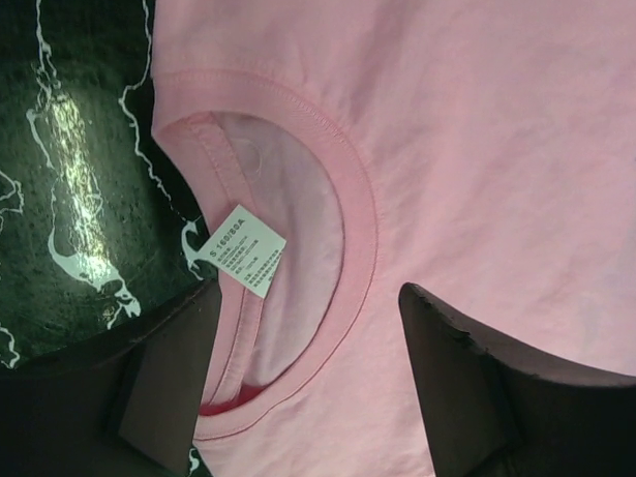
Input: Along the viewing direction, how far away is the spot at pixel (217, 420) in m?
Output: 0.232
Input: Determine whether the spot at pixel (250, 58) or the spot at pixel (579, 50) is closer to the camera.
Output: spot at pixel (250, 58)
Input: From the camera's point of view, is the spot at pixel (246, 256) or the spot at pixel (493, 194) farther away?
Output: spot at pixel (493, 194)
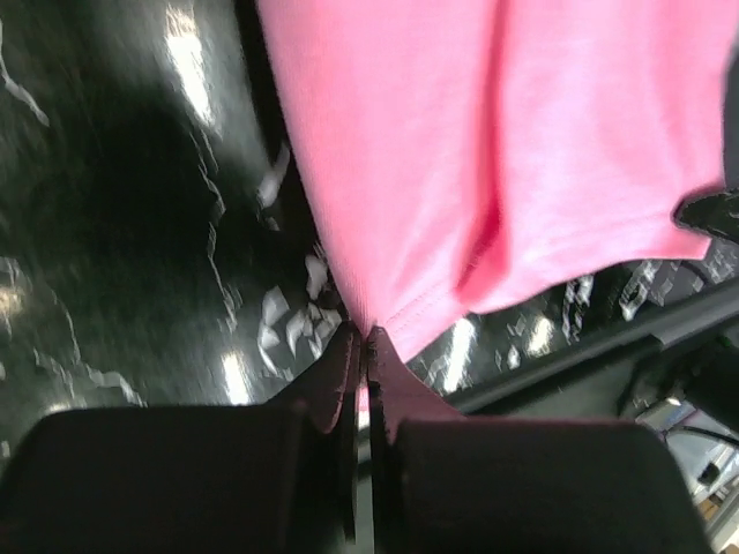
Input: Along the viewing direction, how far away is the spot at pixel (616, 269) in m?
Output: 0.263
Input: Determine whether the spot at pixel (616, 247) or the spot at pixel (288, 354) is closer to the camera.
Output: spot at pixel (288, 354)
Input: From the camera's point of view, is the spot at pixel (184, 329) or the spot at pixel (719, 104) farther away?
Output: spot at pixel (719, 104)
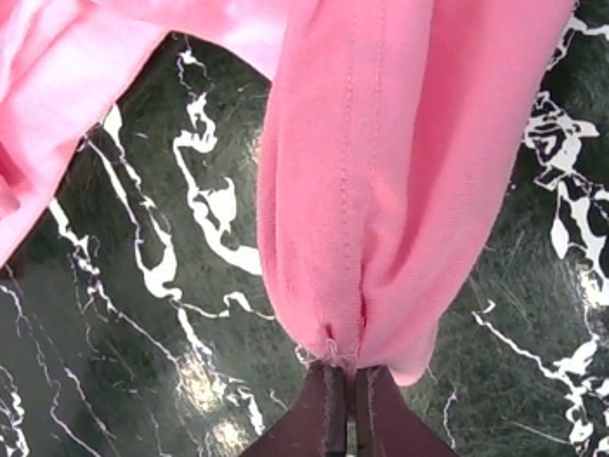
Input: Along the viewing direction, how far away is the spot at pixel (73, 419) in m?
Output: 0.357
Input: Determine whether the spot at pixel (134, 324) or the spot at pixel (561, 299) is closer to the camera.
Output: spot at pixel (561, 299)
Input: From the camera's point of view, is the spot at pixel (45, 447) or the spot at pixel (224, 254) farther away?
Output: spot at pixel (45, 447)
